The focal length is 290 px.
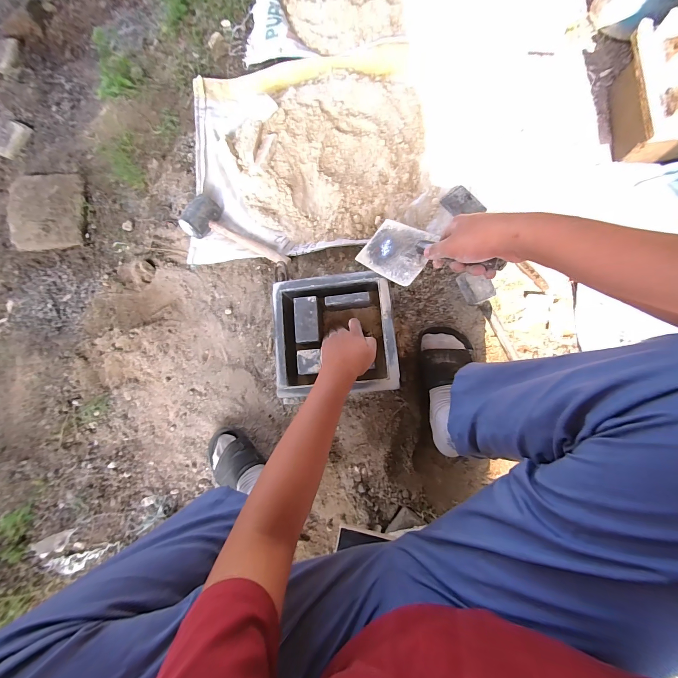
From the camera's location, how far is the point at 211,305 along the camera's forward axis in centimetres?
77.0

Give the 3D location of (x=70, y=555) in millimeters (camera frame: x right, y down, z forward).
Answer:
(-631, 510, 692)

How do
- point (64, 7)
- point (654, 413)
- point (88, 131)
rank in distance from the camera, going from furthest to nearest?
point (64, 7)
point (88, 131)
point (654, 413)

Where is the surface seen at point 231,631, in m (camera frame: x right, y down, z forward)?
(-0.083, 0.226, 0.228)

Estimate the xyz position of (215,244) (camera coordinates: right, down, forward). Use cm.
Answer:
(-32.1, -24.5, 76.1)

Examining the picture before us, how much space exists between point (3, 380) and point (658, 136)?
168.6cm

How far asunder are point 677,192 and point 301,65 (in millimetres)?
959

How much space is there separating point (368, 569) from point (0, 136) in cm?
142.3

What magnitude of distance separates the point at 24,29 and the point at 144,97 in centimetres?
51.3

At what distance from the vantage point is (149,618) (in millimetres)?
311

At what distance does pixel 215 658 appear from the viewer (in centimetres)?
21.0

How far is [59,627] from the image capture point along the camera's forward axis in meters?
0.276

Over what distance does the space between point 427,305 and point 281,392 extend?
390 mm

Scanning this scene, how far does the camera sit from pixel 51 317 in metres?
0.800

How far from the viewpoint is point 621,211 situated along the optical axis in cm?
66.8

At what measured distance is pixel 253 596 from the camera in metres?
0.252

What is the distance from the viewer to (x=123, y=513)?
0.716 meters

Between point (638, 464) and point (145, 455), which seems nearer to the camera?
point (638, 464)

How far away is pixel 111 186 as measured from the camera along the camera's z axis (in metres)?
0.817

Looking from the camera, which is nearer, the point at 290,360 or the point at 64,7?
the point at 290,360

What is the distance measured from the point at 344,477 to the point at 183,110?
106.8cm

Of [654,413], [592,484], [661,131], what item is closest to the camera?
[654,413]

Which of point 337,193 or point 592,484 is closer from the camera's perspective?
point 592,484
